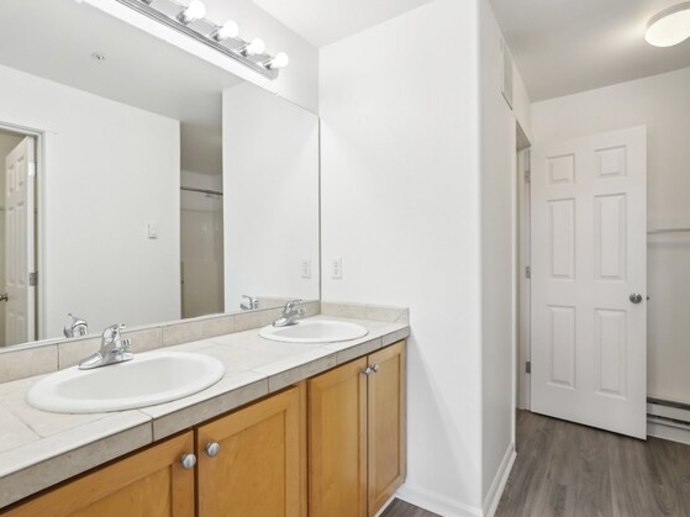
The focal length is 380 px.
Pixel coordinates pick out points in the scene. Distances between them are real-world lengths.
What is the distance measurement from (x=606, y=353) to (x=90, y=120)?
10.2 feet

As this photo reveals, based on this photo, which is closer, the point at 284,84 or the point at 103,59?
the point at 103,59

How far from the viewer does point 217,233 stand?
168 cm

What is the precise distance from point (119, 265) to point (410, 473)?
1.58 meters

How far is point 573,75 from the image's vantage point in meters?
2.53

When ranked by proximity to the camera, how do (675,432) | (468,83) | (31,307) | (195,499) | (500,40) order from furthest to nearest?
(675,432)
(500,40)
(468,83)
(31,307)
(195,499)

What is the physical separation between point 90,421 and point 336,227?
1483 mm

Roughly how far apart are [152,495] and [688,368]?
312 centimetres

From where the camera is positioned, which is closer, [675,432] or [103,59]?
[103,59]

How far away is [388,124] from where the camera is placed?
1881mm

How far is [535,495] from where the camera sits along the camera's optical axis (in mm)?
1889

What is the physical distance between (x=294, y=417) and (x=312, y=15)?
181 cm

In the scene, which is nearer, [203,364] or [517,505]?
[203,364]

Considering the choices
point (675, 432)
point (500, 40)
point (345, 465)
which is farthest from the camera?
point (675, 432)

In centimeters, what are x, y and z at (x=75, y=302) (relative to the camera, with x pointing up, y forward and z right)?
(-14, 120, -87)

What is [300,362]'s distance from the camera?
119 cm

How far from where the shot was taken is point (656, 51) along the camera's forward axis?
2.26 m

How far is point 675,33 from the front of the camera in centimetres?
192

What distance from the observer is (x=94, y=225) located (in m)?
1.24

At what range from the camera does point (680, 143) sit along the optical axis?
2.49 meters

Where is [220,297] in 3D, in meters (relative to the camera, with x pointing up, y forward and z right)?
(-0.17, 1.65, -0.55)

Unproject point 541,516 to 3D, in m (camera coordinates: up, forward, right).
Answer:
(-1.18, 1.74, 0.89)

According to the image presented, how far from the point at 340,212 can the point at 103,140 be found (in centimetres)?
112
